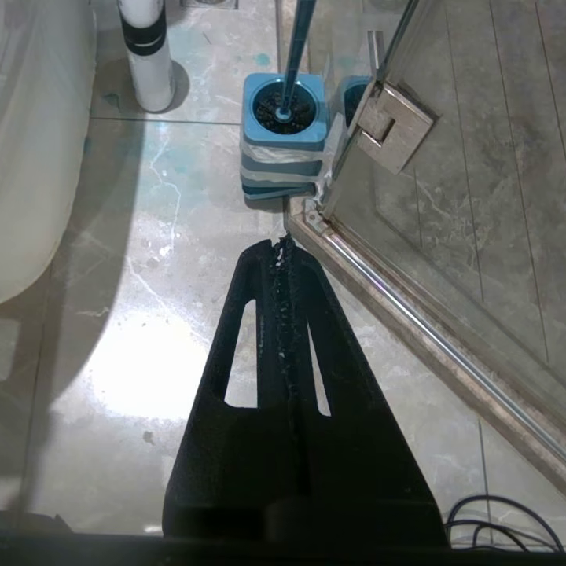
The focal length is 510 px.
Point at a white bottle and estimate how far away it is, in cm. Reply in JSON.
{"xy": [156, 81], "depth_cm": 72.1}
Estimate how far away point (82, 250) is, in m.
0.714
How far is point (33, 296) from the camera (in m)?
0.687
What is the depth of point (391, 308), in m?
0.641
